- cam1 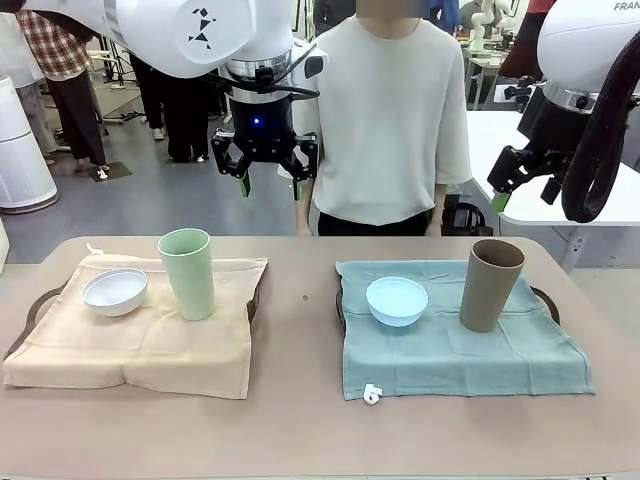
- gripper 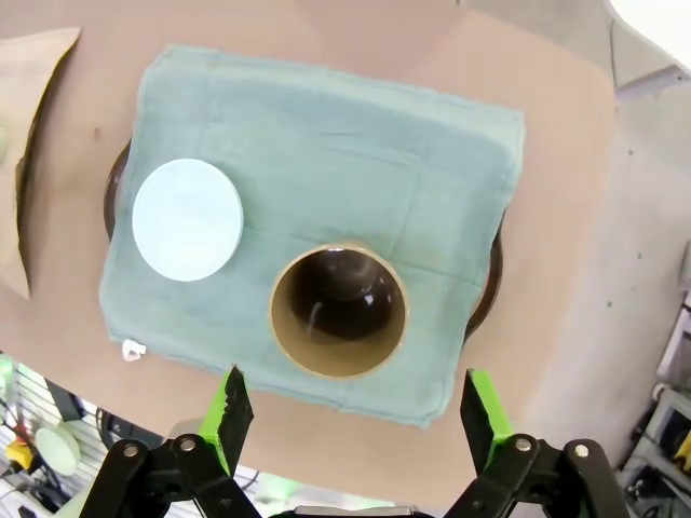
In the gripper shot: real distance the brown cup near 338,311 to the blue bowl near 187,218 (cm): 16.5
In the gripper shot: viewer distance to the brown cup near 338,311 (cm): 36.2
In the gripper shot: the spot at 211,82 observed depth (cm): 35.5
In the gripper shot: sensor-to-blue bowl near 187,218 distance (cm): 33.8
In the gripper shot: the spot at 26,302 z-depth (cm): 41.2
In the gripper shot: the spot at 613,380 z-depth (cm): 109.4
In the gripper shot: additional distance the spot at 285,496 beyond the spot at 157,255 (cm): 25.9
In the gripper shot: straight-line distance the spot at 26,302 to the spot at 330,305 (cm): 43.7
